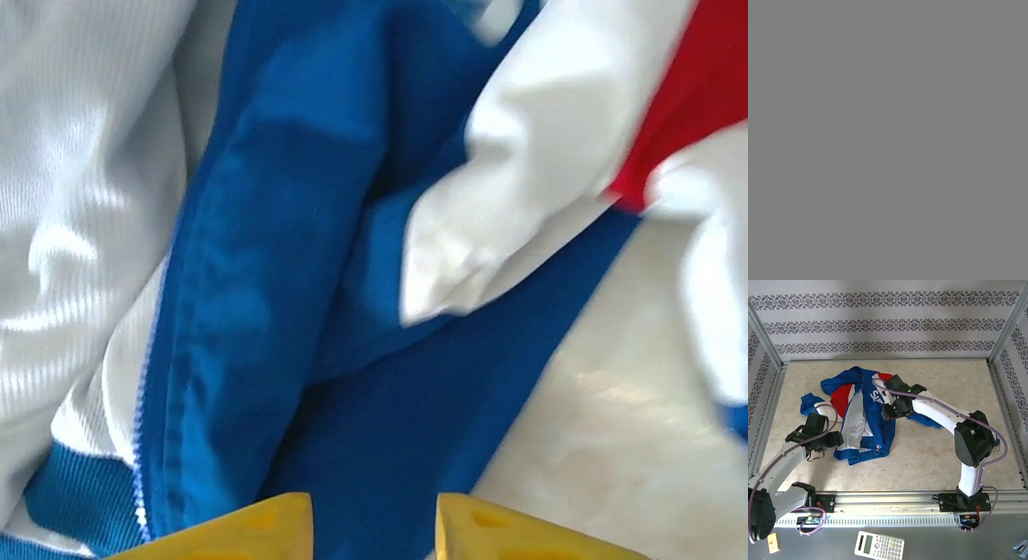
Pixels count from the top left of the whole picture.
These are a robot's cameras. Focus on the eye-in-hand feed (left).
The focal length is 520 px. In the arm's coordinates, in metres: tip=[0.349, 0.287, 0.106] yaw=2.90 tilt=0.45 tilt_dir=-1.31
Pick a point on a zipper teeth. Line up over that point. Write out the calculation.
Zipper teeth: pixel (136, 439)
Where the gripper would land: (431, 412)
Offset right in the picture ≈ -0.096 m
Offset up in the picture ≈ -0.008 m
Picture right, in the arm's axes = (cos(yaw), sin(yaw)) = (cos(2.90), sin(2.90)) = (-0.971, 0.239)
Picture up, in the arm's axes = (-sin(yaw), cos(yaw)) = (-0.239, -0.971)
Move = offset right × picture right + offset up × picture up = -0.096 × (-0.971, 0.239) + (-0.008) × (-0.239, -0.971) = (0.095, -0.015) m
Target = tip + move = (0.349, 0.287) + (0.095, -0.015) = (0.444, 0.272) m
Length of the move = √(0.095² + (-0.015)²) = 0.096 m
Lined up before moving (within 0.02 m)? 0.096 ≥ 0.02, so no
